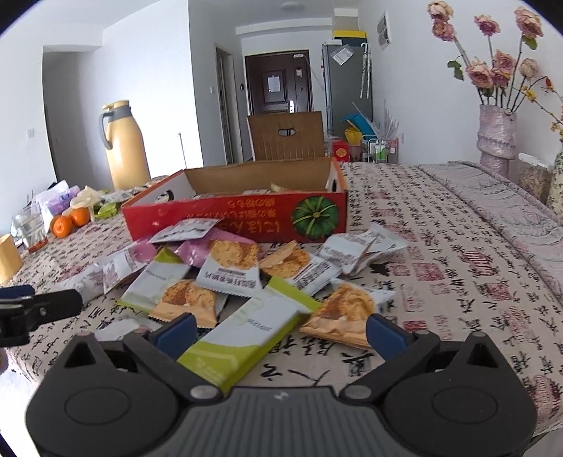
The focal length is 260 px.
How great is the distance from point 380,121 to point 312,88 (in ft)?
7.756

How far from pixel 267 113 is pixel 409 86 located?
3.460 metres

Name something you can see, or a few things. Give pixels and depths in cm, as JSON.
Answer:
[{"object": "red cardboard box", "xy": [246, 218], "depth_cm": 32.5}]

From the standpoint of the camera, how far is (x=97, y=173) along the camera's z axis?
2.930 metres

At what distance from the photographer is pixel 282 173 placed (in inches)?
20.04

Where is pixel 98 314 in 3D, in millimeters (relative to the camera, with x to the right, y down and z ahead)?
(-206, 67, 236)

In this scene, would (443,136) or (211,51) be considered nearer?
(443,136)

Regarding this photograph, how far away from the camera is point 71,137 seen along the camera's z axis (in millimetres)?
2642

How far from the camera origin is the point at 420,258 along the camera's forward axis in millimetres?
285

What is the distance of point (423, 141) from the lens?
1.340 metres

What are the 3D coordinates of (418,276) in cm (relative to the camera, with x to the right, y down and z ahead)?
(14.7, 2.4, 25.6)

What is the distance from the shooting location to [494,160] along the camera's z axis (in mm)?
527

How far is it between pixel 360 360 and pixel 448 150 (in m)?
1.296

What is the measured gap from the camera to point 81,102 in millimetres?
2369

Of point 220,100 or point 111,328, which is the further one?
point 220,100

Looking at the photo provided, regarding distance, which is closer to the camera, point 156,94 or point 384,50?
point 384,50

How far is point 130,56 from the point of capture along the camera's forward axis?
207.5 centimetres

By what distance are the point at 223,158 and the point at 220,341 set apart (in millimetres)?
3590
